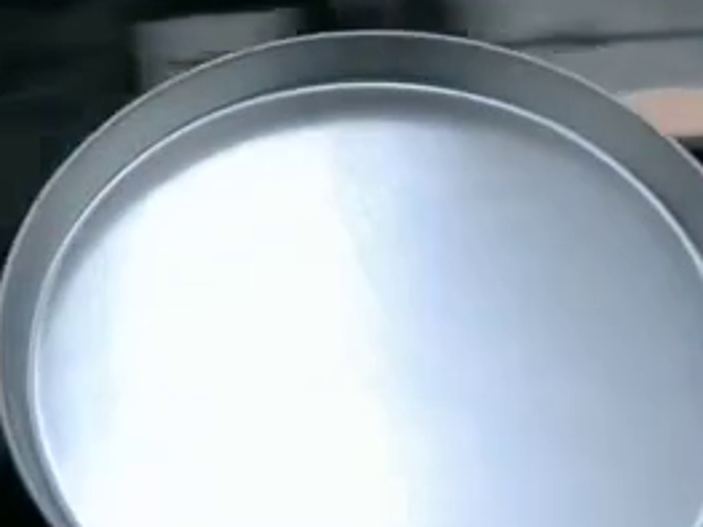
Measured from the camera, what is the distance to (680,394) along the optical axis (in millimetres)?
84

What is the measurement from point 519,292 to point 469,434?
16 millimetres

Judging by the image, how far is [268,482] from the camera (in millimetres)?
81

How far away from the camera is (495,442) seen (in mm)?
81

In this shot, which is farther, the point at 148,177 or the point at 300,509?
the point at 148,177

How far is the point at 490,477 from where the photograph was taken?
0.261 feet

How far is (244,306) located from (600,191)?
4.1 cm

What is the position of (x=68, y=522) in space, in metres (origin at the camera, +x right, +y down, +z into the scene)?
(-0.025, 0.023, 0.076)

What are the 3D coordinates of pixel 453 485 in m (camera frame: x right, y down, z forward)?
(0.009, 0.020, 0.080)

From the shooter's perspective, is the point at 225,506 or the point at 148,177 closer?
the point at 225,506

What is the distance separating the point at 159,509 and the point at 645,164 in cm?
6.3

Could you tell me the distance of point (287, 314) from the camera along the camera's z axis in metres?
0.091

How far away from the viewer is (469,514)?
0.078 m

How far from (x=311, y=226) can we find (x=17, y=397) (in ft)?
0.119

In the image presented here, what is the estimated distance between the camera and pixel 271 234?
9.7 centimetres

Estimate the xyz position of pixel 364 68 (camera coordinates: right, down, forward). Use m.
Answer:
(0.002, -0.025, 0.110)

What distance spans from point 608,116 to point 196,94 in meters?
0.048

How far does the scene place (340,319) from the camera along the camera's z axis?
9.1 cm

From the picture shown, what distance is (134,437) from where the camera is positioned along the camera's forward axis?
0.274 ft
